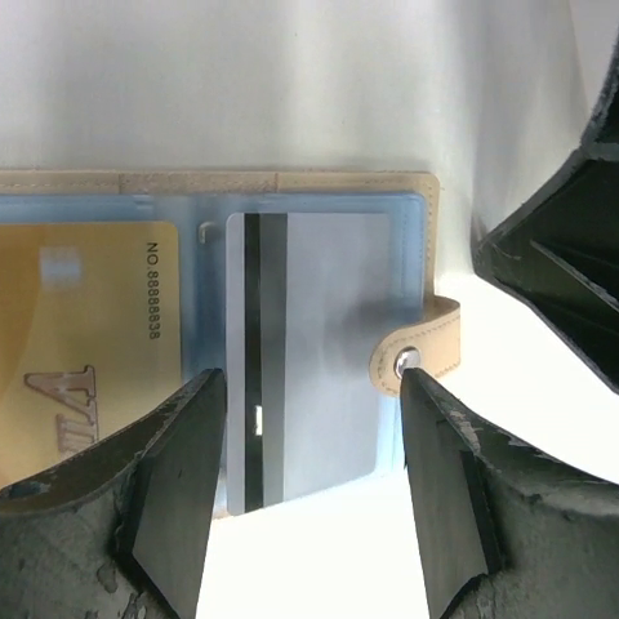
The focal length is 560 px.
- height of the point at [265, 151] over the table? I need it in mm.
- Measured up from the table, the point at [265, 151] is at 0 mm.
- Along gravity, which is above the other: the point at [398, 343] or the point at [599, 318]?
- The one that's higher is the point at [599, 318].
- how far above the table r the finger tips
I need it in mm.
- To bring its tips level with the table, the hand must descend 23 mm.
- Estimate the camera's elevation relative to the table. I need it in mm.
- The camera is 148 mm above the table.
